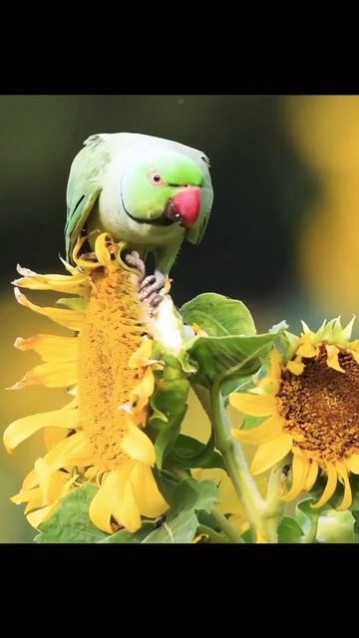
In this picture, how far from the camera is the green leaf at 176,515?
around 91.1 centimetres
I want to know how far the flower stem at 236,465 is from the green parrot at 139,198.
around 23.6 centimetres
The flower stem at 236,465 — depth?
around 92.8 centimetres
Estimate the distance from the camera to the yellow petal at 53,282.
around 96.7 centimetres
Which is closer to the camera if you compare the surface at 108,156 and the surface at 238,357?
the surface at 238,357
